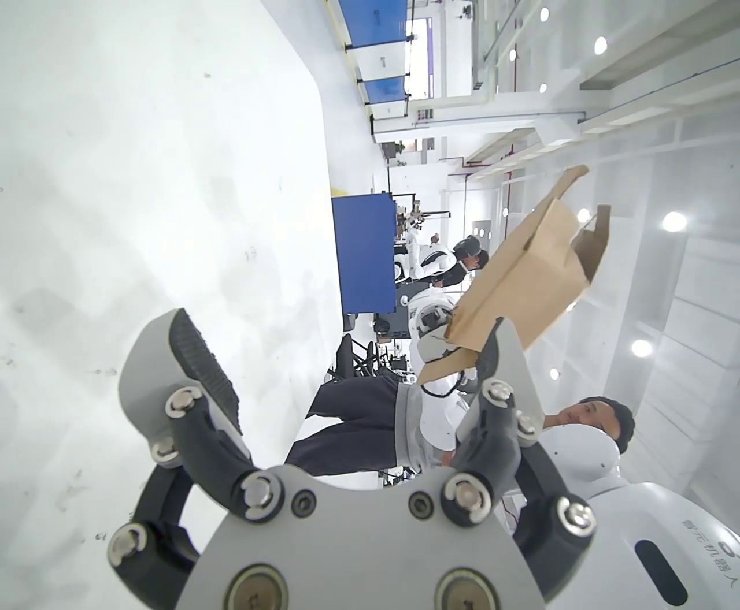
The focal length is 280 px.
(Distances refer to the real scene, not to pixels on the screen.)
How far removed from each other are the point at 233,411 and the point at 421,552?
6.4 cm

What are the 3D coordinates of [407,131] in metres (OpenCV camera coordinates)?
(1.028, -3.851, 5.828)

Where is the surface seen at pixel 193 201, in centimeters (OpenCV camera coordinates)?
(-13.7, -9.1, 22.4)

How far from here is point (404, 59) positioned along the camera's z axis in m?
4.404

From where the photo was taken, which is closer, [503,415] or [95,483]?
[503,415]

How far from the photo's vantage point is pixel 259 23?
327mm

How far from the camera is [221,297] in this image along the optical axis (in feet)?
0.849

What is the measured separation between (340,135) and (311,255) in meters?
4.081

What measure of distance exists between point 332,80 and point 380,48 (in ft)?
5.027

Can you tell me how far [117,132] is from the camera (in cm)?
15.7

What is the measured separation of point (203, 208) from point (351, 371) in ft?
6.331

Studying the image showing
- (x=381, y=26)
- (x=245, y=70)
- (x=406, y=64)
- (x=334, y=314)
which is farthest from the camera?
(x=406, y=64)

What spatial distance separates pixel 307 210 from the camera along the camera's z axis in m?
0.506

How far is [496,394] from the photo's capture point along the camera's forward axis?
86 millimetres

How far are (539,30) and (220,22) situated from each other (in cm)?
715.0

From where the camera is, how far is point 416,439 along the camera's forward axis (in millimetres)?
969

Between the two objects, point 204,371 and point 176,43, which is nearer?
point 204,371

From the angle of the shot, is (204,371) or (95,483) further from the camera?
(95,483)

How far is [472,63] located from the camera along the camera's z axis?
510.6cm

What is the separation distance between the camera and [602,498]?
35.6 cm

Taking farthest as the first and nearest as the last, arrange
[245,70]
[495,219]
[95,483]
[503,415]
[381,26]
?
[495,219] > [381,26] > [245,70] > [95,483] > [503,415]

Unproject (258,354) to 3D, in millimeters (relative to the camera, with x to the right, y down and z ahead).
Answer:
(-118, 51, 323)

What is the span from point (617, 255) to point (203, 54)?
601.3cm
